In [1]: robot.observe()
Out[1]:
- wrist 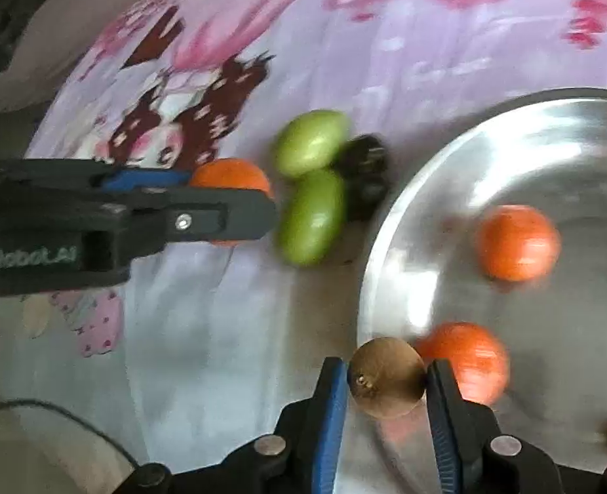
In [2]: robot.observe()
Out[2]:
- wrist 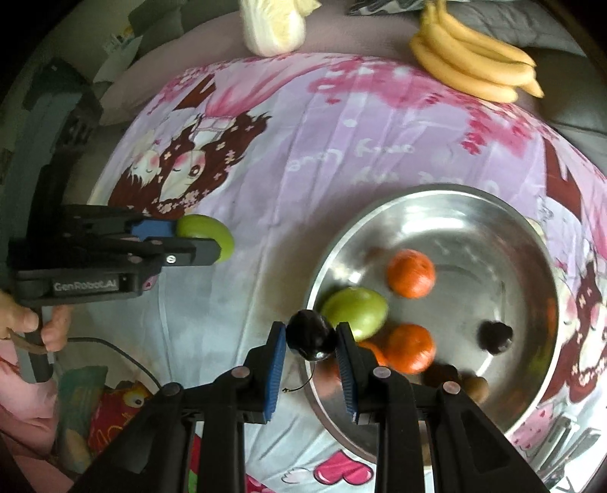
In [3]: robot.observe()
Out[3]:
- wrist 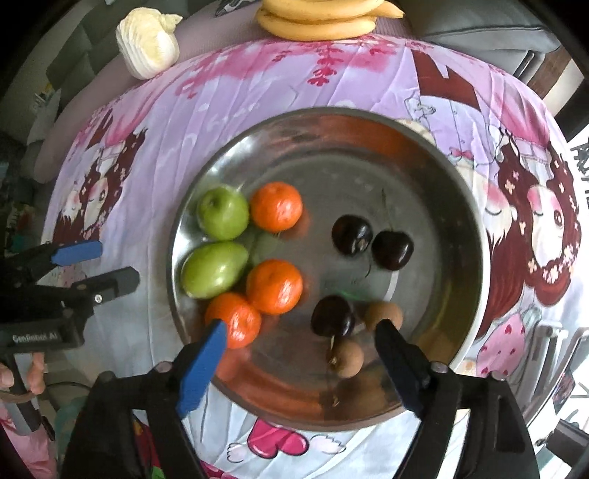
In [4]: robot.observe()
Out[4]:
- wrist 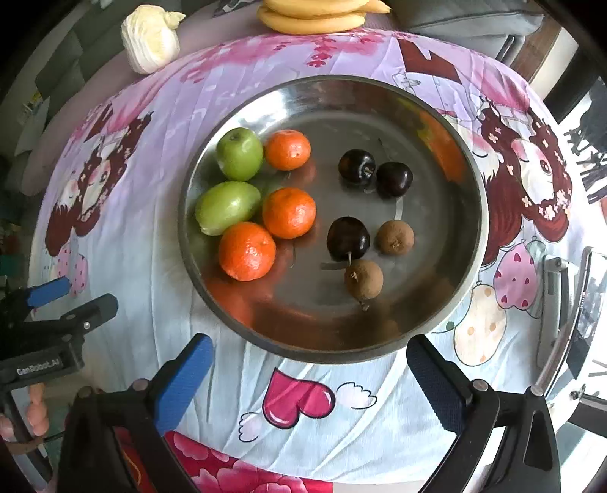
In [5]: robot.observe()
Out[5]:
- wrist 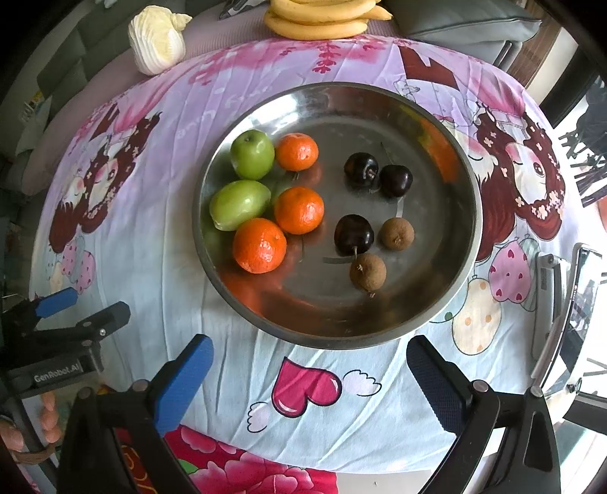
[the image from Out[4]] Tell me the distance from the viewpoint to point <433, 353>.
8.0 centimeters
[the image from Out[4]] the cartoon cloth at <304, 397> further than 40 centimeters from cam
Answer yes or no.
no
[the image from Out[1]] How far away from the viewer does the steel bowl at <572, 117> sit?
16.5 centimeters
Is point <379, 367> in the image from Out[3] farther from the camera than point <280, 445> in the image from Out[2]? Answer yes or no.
no
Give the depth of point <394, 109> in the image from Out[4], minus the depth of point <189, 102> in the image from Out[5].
-7.5 centimeters
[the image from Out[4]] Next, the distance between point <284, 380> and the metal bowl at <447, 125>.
23.5 centimeters
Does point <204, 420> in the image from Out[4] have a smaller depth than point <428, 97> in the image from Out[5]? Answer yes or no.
yes
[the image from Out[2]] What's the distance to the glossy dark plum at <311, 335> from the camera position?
10.6 centimeters
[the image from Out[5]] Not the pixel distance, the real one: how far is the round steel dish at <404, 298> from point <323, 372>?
8.2 centimeters
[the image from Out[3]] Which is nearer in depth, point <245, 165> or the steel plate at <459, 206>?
the steel plate at <459, 206>
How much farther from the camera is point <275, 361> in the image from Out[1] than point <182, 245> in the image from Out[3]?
6.0 centimeters
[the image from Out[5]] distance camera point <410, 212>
17.8 centimeters
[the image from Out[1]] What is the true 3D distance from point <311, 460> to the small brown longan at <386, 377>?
4.5 centimeters
